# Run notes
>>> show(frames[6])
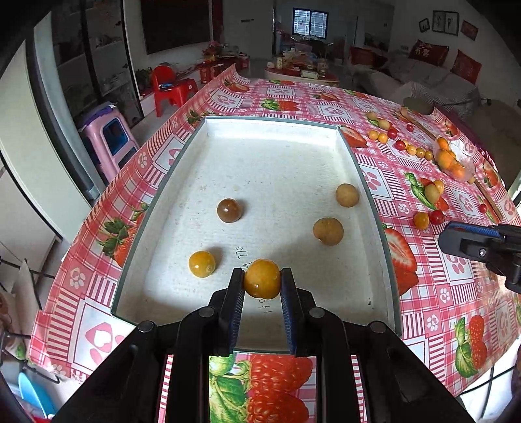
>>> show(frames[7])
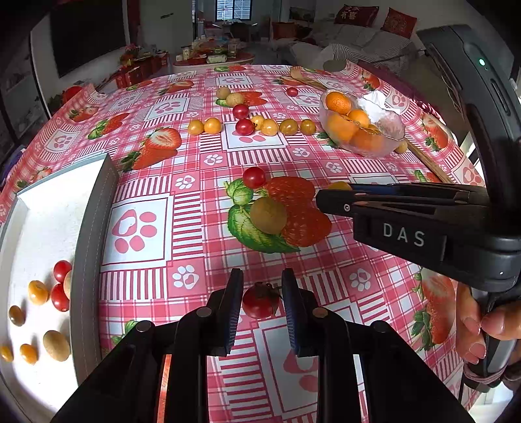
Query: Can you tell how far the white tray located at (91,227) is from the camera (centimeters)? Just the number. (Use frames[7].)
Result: 11.9
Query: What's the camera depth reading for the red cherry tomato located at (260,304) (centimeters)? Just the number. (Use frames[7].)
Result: 11.3
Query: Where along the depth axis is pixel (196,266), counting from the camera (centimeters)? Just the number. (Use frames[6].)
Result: 14.4
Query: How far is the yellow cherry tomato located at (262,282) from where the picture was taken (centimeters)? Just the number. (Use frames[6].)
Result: 10.7
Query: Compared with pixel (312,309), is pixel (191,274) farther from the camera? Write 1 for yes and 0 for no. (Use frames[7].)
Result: 1
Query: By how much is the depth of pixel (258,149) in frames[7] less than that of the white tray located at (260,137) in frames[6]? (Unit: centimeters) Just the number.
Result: 7.8
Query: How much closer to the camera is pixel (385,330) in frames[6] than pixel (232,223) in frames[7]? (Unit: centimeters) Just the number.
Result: 9.7
